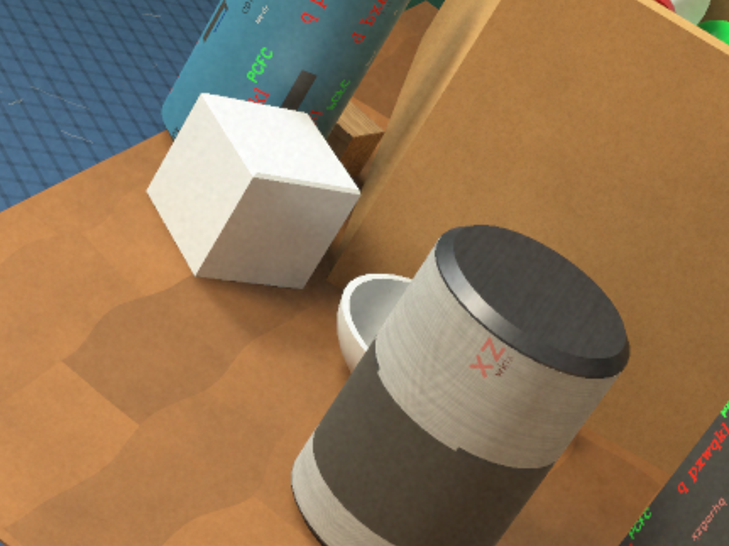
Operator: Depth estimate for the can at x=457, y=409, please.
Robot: Around 619 mm.
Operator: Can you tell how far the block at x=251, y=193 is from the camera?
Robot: It's roughly 736 mm from the lens.
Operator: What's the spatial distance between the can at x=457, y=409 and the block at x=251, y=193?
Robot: Around 156 mm, point to point.
